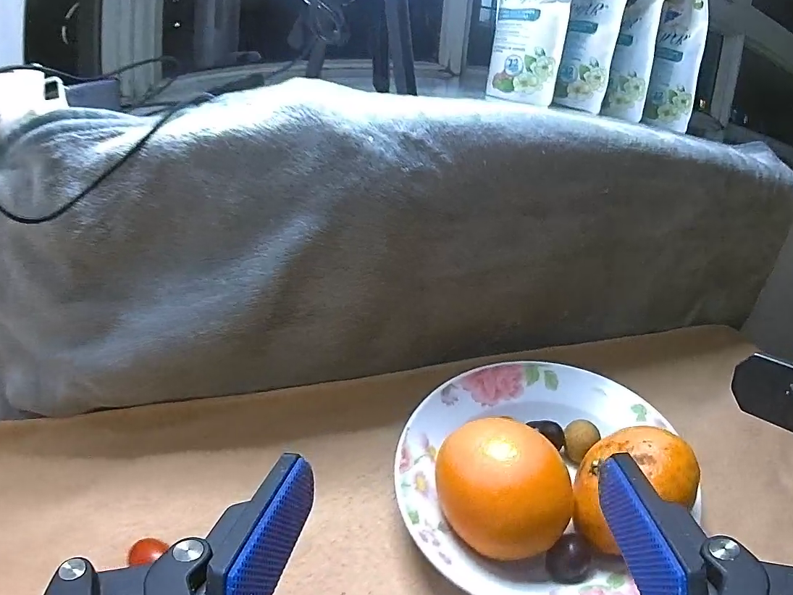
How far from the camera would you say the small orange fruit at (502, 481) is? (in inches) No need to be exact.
8 inches
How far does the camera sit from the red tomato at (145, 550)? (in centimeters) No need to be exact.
17 centimeters
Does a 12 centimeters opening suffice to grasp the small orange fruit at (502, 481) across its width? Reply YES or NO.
YES
